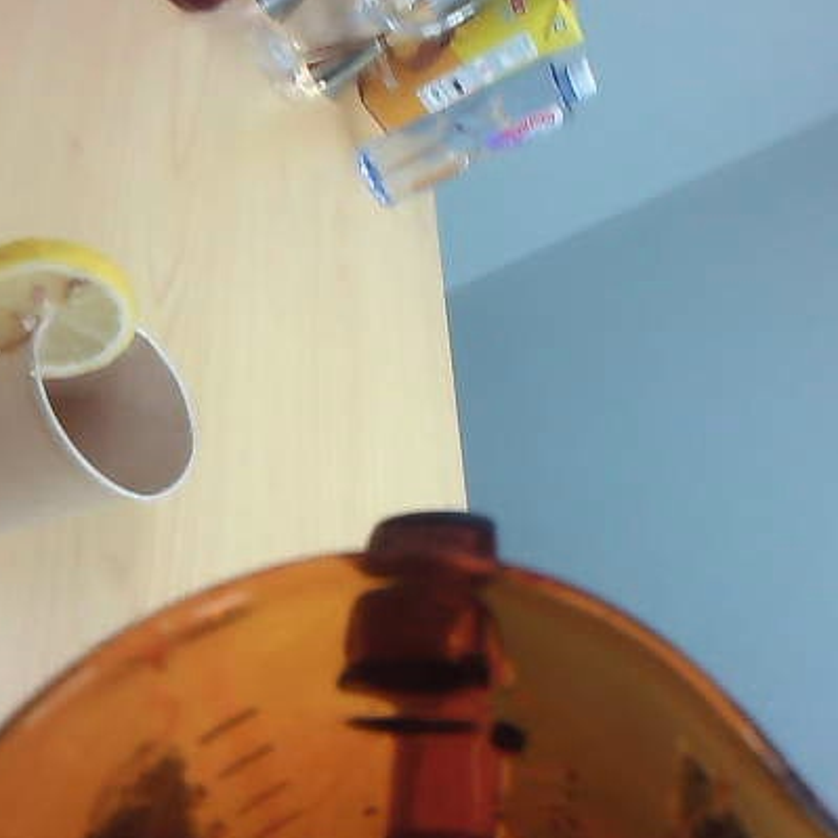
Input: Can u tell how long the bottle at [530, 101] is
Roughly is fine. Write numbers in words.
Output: twenty-four centimetres
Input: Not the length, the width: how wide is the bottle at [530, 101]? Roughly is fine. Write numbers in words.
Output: six centimetres
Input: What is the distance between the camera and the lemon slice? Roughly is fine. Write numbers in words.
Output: thirty-two centimetres
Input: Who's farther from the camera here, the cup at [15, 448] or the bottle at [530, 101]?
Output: the bottle
